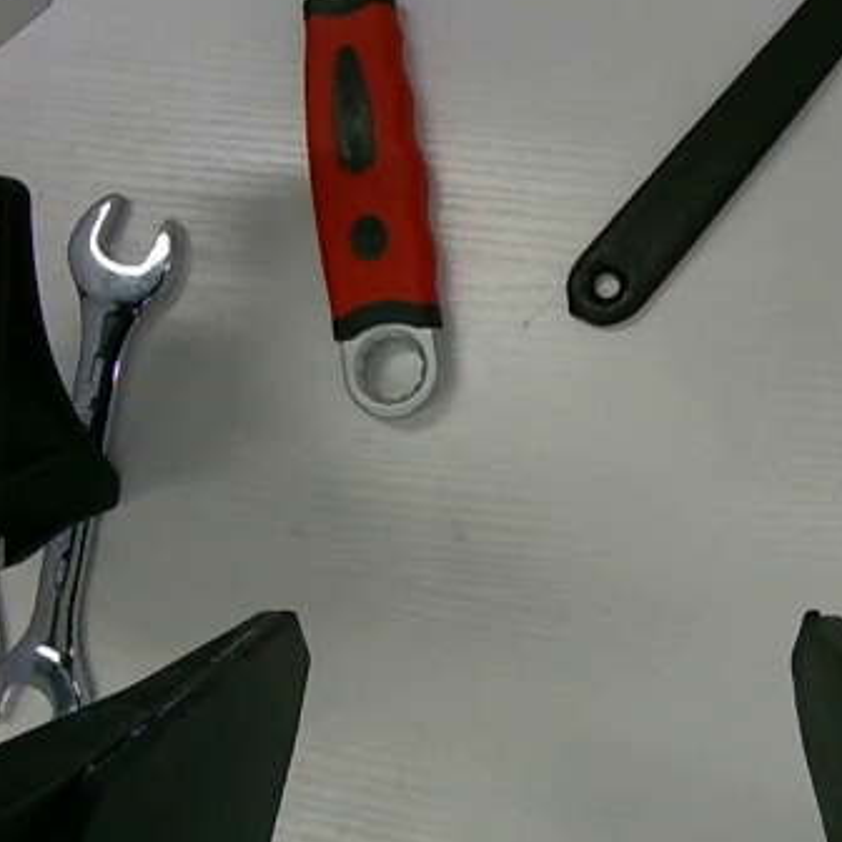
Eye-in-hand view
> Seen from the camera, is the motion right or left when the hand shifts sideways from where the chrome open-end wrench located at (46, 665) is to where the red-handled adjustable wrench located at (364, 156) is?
right
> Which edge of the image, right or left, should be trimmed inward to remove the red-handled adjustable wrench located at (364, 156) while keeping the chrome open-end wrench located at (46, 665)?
right
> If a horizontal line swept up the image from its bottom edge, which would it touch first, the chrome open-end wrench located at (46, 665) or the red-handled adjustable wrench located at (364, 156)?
the chrome open-end wrench
